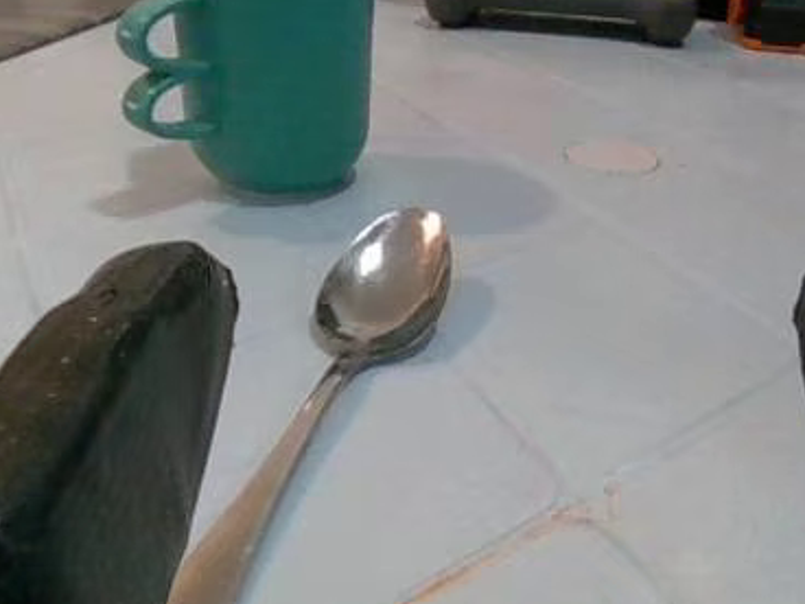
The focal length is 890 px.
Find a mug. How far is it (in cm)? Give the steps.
Location: (274, 14)
Opposite edges: (135, 61), (371, 69)
Span in pixels = sqrt((371 - 135)^2 + (69 - 61)^2) = 236 px
Actual span: about 9.2 cm
Distance = focal length * actual span / span in pixels = 890 * 9.2 / 236 = 34.7 cm
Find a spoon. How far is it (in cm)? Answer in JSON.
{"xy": [381, 303], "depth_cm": 26.9}
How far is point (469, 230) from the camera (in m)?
0.34
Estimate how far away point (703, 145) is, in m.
0.46
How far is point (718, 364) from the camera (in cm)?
27.0
